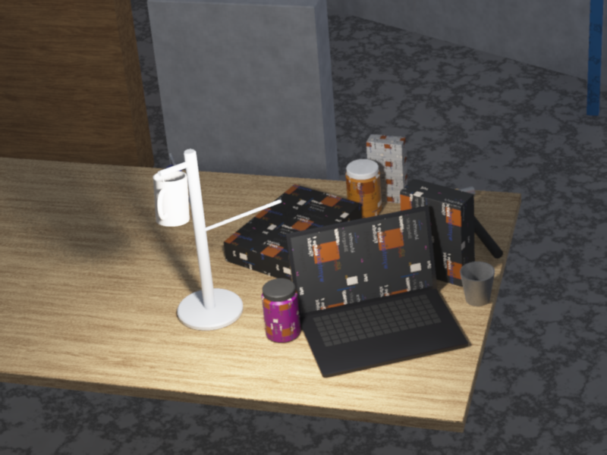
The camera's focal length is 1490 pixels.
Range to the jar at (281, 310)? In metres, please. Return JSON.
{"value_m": 3.22}

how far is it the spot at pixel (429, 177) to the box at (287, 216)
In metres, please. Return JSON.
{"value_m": 2.02}

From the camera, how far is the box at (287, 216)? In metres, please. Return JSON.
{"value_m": 3.60}

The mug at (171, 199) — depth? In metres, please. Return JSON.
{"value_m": 3.14}

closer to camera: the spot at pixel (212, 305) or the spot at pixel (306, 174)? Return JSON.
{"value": "spot at pixel (212, 305)"}

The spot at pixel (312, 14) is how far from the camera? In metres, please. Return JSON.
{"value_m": 4.69}

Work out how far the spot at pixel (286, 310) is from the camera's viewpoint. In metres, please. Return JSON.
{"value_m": 3.22}

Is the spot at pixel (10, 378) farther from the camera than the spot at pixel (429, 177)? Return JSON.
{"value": false}

